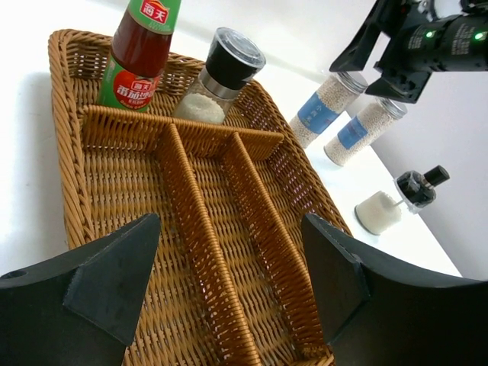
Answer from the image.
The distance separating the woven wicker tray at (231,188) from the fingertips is 22.0 centimeters.
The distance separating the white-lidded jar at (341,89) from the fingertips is 39.5 centimeters.
